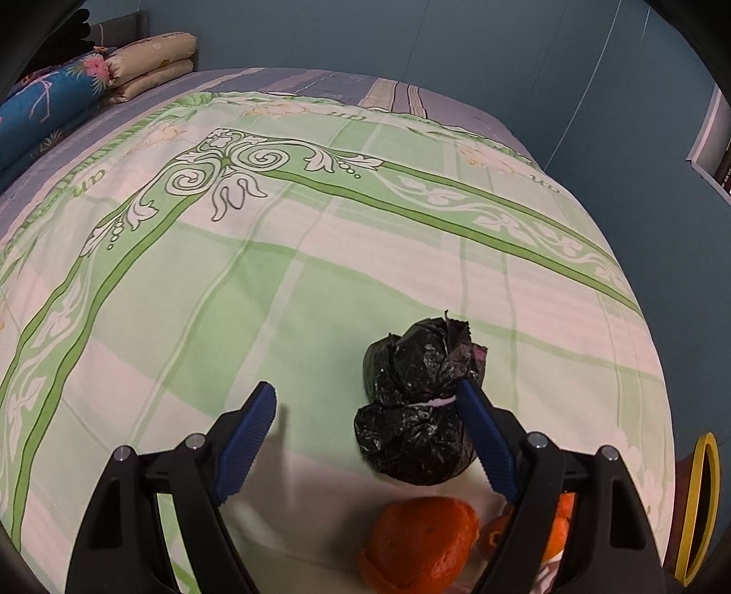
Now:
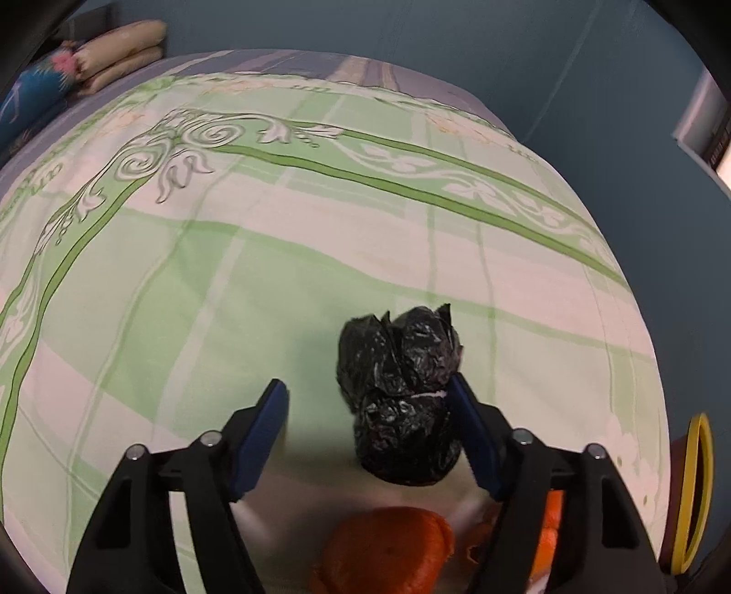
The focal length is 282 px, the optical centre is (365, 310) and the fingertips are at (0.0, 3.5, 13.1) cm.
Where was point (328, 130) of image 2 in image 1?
[368, 161]
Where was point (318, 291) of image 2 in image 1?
[367, 309]
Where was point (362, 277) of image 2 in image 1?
[404, 299]
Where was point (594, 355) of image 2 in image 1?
[604, 374]
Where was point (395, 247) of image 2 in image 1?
[433, 275]
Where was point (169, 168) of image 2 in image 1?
[221, 188]
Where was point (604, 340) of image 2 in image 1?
[614, 361]
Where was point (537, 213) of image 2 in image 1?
[557, 243]
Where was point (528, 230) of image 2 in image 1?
[548, 259]
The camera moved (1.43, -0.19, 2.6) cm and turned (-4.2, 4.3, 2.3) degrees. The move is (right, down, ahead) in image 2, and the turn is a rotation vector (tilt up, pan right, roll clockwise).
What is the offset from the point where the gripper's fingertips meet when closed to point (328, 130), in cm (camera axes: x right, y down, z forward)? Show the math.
Same point in image 1: (368, 161)
Lens distortion: too large to triangulate
Estimated depth ≈ 25.4 cm
Right of the camera ≈ -3.9 cm
Down from the camera ≈ -19.2 cm
From the fingertips = (right, down, depth) − fingertips = (-3.9, -19.2, 25.4) − (0.0, 3.5, 13.1) = (-3.9, -22.7, 12.3) cm
Between the fingers? no
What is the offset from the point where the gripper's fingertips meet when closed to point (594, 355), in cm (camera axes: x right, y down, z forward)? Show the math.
Same point in image 1: (604, 374)
Lens distortion: too large to triangulate
Estimated depth ≈ 17.0 cm
Right of the camera ≈ 18.5 cm
Down from the camera ≈ 3.6 cm
From the fingertips = (right, down, depth) − fingertips = (18.5, 3.6, 17.0) − (0.0, 3.5, 13.1) = (18.5, 0.1, 3.9) cm
Between the fingers? no
